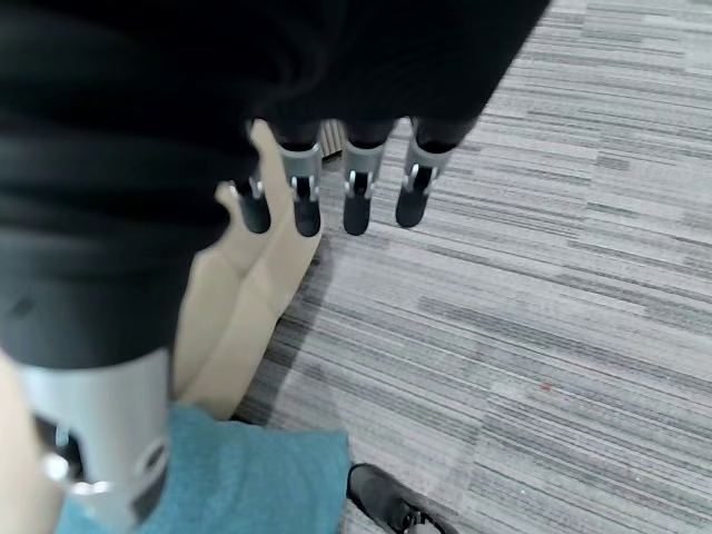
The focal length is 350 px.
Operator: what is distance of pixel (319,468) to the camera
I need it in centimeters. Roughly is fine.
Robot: about 51 cm
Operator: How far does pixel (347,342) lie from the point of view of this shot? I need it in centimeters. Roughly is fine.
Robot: about 67 cm
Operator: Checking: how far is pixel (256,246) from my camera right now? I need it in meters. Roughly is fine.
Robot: about 0.56 m
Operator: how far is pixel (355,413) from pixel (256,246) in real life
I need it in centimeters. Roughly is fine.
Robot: about 33 cm
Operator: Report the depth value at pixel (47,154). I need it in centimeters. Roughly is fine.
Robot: about 5 cm
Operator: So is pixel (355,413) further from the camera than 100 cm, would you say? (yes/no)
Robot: no
